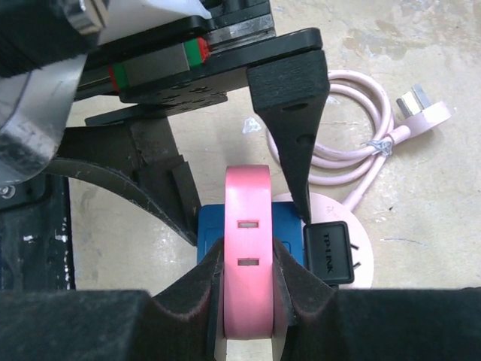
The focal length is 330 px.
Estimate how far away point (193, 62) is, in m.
0.090
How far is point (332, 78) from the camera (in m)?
0.301
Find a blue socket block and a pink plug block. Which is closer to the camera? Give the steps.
Blue socket block: at (288, 229), depth ≈ 17.3 cm
Pink plug block: at (248, 280), depth ≈ 10.7 cm
Compare the depths: 10.7 < 17.3
Answer: pink plug block
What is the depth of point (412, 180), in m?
0.267
